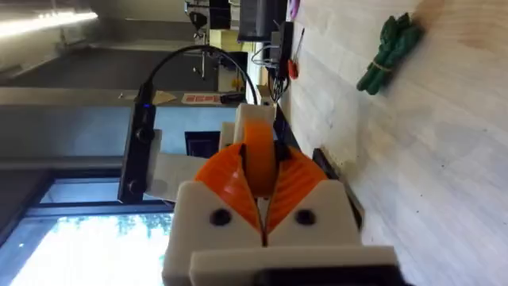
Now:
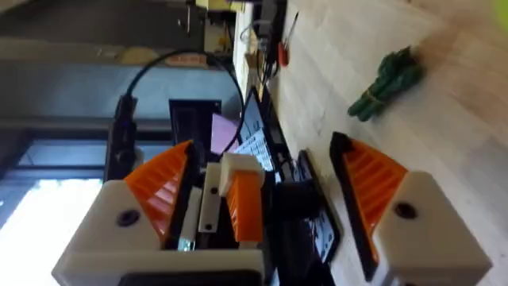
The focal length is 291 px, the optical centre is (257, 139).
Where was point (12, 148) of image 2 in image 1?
[34, 188]
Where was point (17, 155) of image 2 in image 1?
[39, 194]
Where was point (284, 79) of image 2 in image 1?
[295, 91]
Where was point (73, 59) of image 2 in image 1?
[95, 102]
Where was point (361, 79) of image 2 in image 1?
[365, 60]
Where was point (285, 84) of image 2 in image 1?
[296, 95]
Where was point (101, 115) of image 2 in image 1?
[120, 154]
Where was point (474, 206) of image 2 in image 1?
[486, 134]
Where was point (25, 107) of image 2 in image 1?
[49, 149]
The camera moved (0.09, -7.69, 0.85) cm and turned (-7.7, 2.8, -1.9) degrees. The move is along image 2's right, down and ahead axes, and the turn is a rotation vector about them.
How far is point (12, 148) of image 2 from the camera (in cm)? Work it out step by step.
Same point in image 1: (34, 188)
Lens distortion: small
With the camera's turn undone = (34, 188) rotated by (7.7, -2.8, 1.9) degrees = (13, 142)
Disparity in y = 142 - 148 = -6 px, too small to triangulate
Depth ~ 381.5 cm
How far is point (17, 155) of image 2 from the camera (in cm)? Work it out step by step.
Same point in image 1: (39, 194)
Lens distortion: small
With the camera's turn undone = (39, 194) rotated by (7.7, -2.8, 1.9) degrees = (18, 148)
Disparity in y = 148 - 155 = -7 px, too small to triangulate
Depth ~ 382.7 cm
